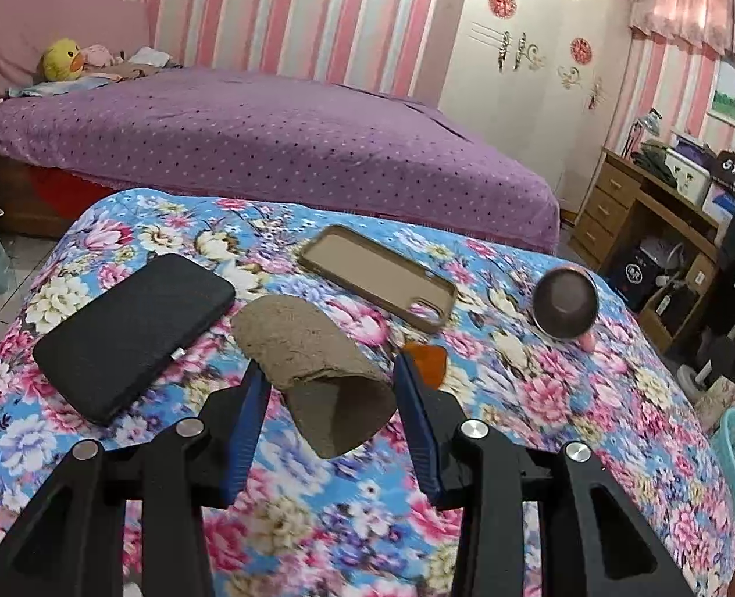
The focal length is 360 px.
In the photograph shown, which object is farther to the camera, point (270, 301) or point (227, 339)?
point (227, 339)

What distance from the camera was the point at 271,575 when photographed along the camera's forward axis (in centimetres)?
13.1

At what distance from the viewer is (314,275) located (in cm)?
32.2

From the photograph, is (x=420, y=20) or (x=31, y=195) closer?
(x=31, y=195)

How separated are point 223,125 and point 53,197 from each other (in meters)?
0.623

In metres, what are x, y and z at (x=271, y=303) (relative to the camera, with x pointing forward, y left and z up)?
(0.137, 0.037, -0.002)

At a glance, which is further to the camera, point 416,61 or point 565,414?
point 416,61

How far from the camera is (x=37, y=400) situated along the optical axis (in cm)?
14.3

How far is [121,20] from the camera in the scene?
140.1 cm

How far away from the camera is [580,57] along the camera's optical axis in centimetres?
188.2

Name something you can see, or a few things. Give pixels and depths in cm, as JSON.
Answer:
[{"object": "table", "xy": [622, 426], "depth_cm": 26.6}]

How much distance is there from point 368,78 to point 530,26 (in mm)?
1325

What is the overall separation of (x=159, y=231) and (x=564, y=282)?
16.26 inches

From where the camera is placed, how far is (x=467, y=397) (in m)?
0.260

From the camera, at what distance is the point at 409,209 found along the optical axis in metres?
0.974

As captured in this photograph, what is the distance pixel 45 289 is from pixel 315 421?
0.849ft

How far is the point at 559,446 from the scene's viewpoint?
237 millimetres

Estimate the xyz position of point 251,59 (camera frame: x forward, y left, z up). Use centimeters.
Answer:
(217.2, 84.0, 180.1)
